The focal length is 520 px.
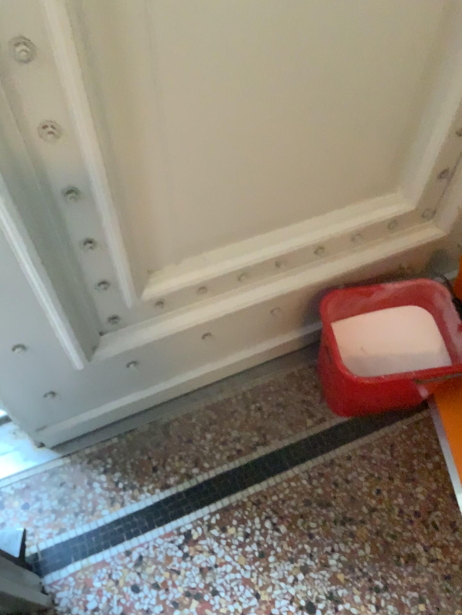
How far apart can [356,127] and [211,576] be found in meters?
0.92

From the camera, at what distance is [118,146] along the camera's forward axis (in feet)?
2.30

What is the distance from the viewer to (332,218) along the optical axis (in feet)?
3.36

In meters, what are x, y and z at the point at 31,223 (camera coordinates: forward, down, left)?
(0.70, -0.11, 0.27)

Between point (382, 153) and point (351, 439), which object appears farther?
point (351, 439)

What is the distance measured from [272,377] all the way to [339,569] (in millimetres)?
459

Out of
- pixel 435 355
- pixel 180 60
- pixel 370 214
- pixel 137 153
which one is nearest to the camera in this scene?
pixel 180 60

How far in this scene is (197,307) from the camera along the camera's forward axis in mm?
1049

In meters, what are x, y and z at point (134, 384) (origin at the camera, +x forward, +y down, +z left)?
(1.19, 0.19, 0.22)

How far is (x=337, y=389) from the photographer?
117cm

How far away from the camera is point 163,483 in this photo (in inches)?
46.4

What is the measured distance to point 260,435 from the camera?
1.25m

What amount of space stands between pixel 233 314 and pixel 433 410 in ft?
1.80

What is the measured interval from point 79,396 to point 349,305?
2.11 feet

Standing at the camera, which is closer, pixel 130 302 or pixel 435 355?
pixel 130 302

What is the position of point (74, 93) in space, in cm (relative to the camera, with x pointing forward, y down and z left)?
(59, -24, 18)

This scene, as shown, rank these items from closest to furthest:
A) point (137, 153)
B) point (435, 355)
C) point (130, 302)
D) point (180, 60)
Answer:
point (180, 60) < point (137, 153) < point (130, 302) < point (435, 355)

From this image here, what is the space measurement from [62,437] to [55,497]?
0.13 m

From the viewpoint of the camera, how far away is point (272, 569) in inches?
42.6

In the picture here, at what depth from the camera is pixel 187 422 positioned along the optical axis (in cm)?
126

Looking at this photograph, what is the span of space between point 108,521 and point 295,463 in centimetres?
44

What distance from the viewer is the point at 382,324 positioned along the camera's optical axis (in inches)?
48.6
